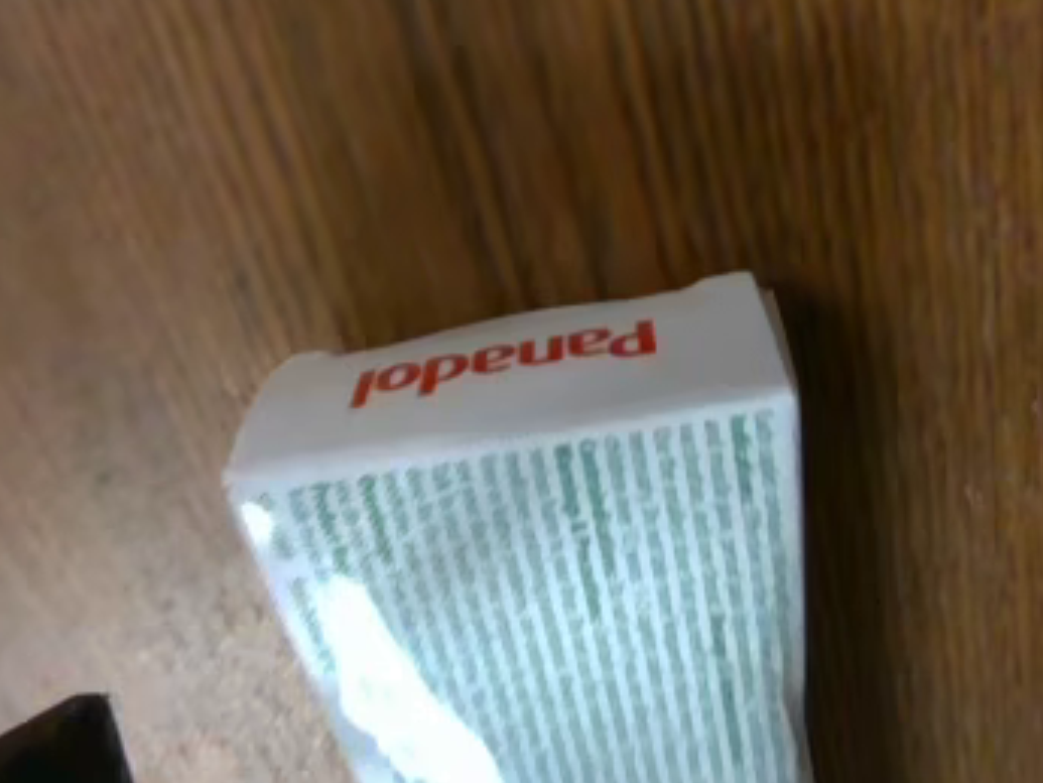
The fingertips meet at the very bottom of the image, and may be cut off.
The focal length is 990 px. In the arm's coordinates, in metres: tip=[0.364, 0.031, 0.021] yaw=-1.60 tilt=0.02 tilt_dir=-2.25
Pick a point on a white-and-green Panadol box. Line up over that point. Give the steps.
White-and-green Panadol box: at (518, 485)
Spot straight below the gripper: (601, 735)
Offset right in the image ≈ -0.007 m
Offset up in the image ≈ 0.028 m
Image right, in the arm's axes = (cos(yaw), sin(yaw)) = (cos(-1.60), sin(-1.60)) = (-0.029, -1.000)
Image up, in the arm's axes = (-sin(yaw), cos(yaw)) = (1.000, -0.029)
Move = offset right × image right + offset up × image up = -0.007 × (-0.029, -1.000) + 0.028 × (1.000, -0.029) = (0.028, 0.006) m
New position = tip + move = (0.364, 0.031) + (0.028, 0.006) = (0.392, 0.037) m
Length of the move = √(0.028² + 0.006²) = 0.029 m
Lined up before moving (within 0.02 m)? 0.029 ≥ 0.02, so no
